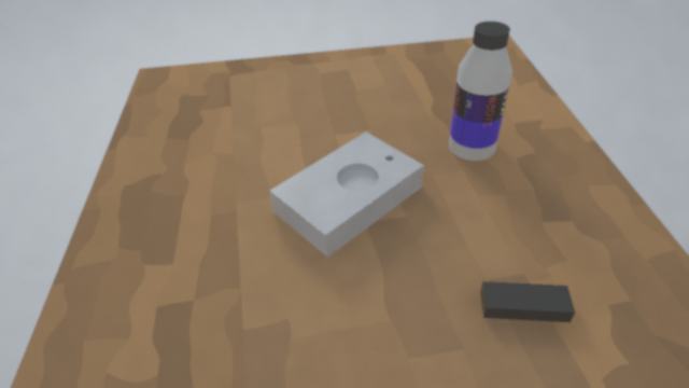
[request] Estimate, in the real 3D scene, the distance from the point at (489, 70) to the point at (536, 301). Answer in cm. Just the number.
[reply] 20.0
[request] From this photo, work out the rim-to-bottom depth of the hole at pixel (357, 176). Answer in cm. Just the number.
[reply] 0.7
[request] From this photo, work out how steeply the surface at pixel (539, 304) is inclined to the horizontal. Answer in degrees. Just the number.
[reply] 1
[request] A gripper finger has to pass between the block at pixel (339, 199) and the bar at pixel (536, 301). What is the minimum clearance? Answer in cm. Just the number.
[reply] 10.9
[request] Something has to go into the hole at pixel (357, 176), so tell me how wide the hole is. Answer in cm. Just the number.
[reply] 3.8
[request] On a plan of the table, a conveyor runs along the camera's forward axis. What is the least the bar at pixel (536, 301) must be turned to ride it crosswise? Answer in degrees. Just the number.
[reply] 5
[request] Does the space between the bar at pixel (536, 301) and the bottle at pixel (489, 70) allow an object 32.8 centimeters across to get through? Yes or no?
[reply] No
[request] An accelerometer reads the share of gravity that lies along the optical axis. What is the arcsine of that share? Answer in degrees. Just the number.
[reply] 43
